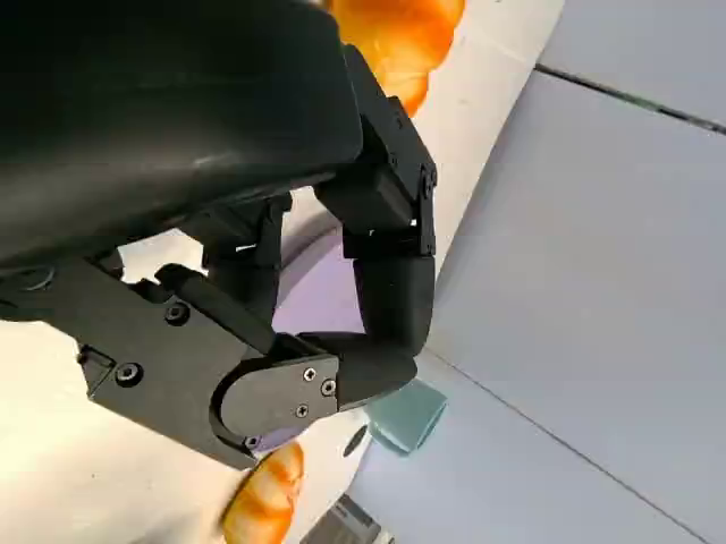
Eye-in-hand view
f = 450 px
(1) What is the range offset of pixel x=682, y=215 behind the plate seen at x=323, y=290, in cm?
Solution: That's about 11.8 cm.
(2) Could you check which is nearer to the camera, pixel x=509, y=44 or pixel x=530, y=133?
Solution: Closer: pixel x=509, y=44
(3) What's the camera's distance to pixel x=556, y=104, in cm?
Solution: Roughly 48.6 cm.
